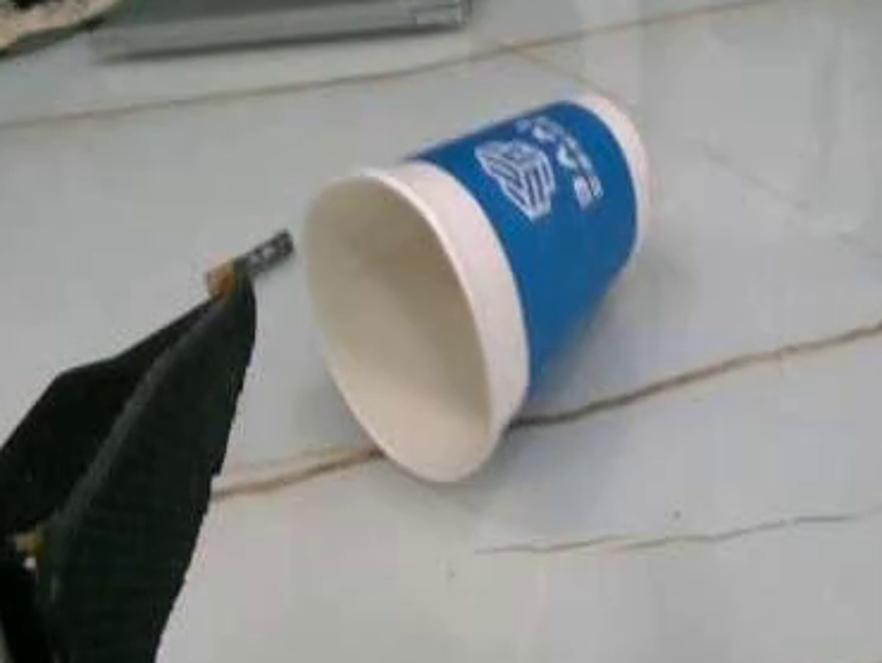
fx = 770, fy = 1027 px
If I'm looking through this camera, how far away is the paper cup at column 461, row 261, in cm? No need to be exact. 22 centimeters
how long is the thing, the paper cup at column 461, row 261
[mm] 121 millimeters
